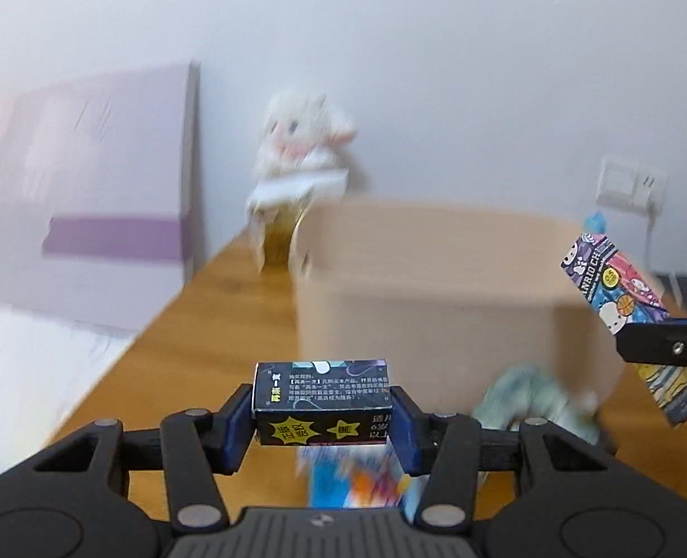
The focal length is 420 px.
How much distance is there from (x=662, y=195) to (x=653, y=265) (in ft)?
0.52

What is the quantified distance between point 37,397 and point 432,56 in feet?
3.18

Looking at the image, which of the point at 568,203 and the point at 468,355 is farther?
the point at 568,203

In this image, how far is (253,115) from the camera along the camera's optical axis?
0.71 meters

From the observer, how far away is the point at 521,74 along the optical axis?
633mm

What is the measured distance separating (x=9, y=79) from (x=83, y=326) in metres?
0.67

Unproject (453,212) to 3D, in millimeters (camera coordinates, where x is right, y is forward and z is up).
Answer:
(115, 420, 70)

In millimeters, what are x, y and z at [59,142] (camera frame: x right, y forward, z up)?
(-592, 691, 295)

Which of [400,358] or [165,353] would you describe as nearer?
[400,358]

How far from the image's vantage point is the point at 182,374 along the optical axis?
337 millimetres

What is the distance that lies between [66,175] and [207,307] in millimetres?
555

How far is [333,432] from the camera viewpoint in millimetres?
135

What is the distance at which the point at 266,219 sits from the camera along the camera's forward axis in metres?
0.52

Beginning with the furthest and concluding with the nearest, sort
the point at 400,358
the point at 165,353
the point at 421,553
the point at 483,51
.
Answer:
the point at 483,51 → the point at 165,353 → the point at 400,358 → the point at 421,553

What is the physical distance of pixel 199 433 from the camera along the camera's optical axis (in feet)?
0.34

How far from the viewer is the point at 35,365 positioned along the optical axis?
68.2 centimetres

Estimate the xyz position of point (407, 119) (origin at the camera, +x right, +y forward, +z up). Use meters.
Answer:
(0.115, 0.694, 0.284)

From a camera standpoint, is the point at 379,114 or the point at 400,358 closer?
the point at 400,358

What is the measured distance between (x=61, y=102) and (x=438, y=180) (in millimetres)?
793

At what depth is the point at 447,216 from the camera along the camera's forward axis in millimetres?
422

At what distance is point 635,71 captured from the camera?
23.05 inches

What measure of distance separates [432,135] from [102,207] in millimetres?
641

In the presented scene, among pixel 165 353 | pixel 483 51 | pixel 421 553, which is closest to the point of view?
pixel 421 553
